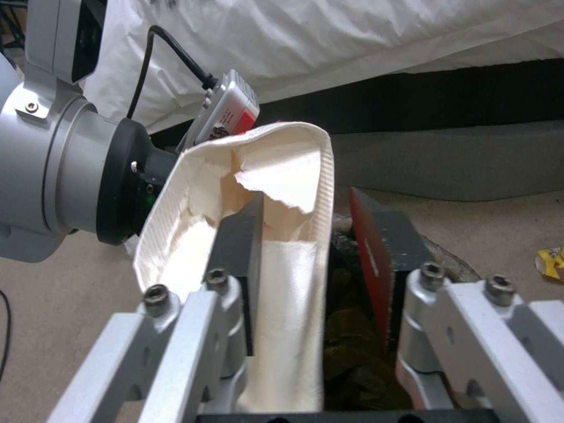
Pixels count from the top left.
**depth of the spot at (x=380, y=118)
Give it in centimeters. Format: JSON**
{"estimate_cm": 84.6}

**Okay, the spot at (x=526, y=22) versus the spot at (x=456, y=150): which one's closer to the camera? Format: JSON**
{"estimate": "spot at (x=526, y=22)"}

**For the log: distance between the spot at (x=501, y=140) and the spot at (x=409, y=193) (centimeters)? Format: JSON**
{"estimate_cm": 25.7}

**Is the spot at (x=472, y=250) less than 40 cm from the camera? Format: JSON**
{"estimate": false}

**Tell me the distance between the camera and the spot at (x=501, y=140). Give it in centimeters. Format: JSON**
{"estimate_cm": 81.1}

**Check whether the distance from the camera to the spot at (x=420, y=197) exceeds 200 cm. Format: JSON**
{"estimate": false}

